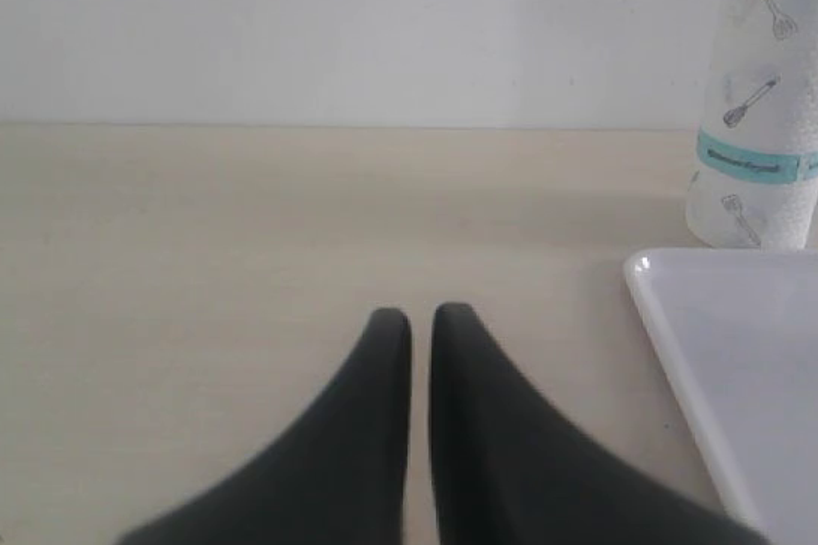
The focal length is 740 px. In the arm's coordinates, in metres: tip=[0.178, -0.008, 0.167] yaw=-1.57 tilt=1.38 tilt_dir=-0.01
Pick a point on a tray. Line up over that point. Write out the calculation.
Tray: at (784, 364)
Spot straight below the gripper: below the image
Gap right in the image ~ 0.203 m
Gap up in the image ~ 0.215 m
Image right, in the arm's axes = (cos(yaw), sin(yaw)) = (cos(-1.57), sin(-1.57)) = (0.001, -1.000)
Image up, in the arm's axes = (-sin(yaw), cos(yaw)) = (1.000, 0.001)
Move = gap right * image right + gap up * image up = 0.203 * (0.001, -1.000) + 0.215 * (1.000, 0.001) = (0.215, -0.203) m
Target = tip + move = (0.178, -0.008) + (0.215, -0.203) = (0.393, -0.211) m
Distance to move = sqrt(0.215**2 + (-0.203)**2) = 0.296 m
Lined up before moving (within 0.02 m)? 0.296 >= 0.02, so no
